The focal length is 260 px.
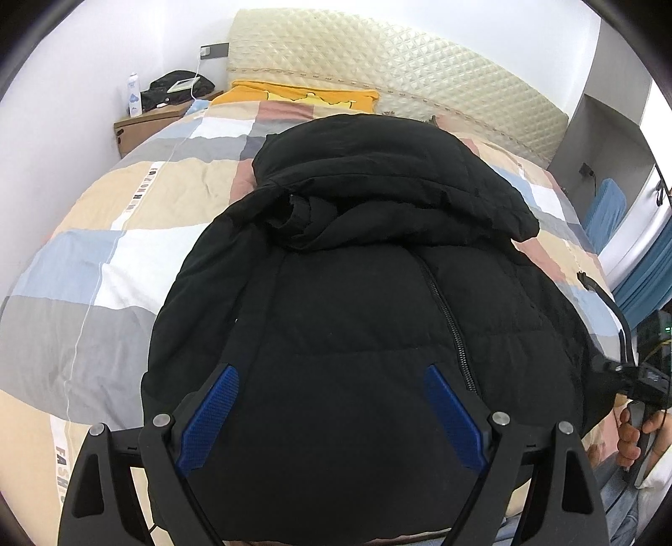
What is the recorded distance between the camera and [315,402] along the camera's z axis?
0.176m

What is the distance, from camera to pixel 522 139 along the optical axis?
34.38 inches

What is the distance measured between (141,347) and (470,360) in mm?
341

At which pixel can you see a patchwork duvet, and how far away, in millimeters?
(126, 252), 289 millimeters

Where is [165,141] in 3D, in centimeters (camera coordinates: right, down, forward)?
(-47.0, -42.7, 52.0)

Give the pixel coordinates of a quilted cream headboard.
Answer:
[399,71]

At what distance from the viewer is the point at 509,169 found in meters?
0.751

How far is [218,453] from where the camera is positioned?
0.138 metres

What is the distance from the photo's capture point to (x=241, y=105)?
660 millimetres

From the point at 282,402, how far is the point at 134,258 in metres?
0.299

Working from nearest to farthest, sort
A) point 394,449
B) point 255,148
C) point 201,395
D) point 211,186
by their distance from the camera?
point 201,395 → point 394,449 → point 211,186 → point 255,148

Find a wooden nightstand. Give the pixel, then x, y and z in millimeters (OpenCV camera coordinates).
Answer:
(143, 126), at (-797, -706, 693)

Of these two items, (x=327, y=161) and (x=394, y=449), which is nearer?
(x=394, y=449)

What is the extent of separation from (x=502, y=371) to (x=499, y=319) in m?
0.070

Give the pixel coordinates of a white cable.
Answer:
(94, 294)

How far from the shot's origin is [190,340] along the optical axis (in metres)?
0.184

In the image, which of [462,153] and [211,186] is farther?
[211,186]

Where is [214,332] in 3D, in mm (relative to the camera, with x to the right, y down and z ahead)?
(-97, 32, 197)

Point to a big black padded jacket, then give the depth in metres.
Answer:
[357,302], 0.246 metres

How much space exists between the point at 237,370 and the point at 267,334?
0.042 metres

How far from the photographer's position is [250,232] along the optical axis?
249 millimetres

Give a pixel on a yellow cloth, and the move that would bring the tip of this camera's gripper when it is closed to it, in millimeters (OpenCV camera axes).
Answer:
(303, 94), offset (-108, -768, 612)

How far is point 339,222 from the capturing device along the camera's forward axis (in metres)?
0.279
